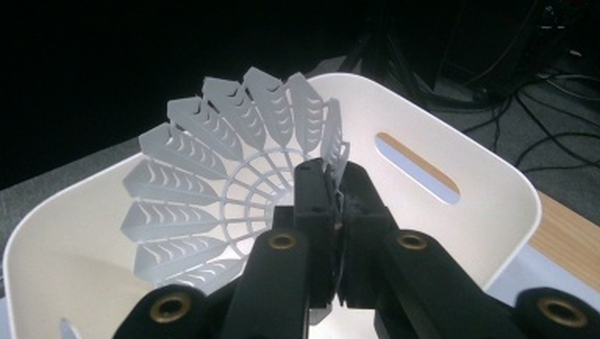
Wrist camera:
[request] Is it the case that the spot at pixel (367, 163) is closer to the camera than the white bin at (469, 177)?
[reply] nope
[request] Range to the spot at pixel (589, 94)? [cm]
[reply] about 151.6 cm
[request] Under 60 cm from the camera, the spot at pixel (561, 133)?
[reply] nope
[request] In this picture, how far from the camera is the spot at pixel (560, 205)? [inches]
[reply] about 15.4 in
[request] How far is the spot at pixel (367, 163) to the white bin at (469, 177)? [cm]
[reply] about 9.3 cm
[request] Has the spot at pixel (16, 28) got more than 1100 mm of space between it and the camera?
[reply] nope
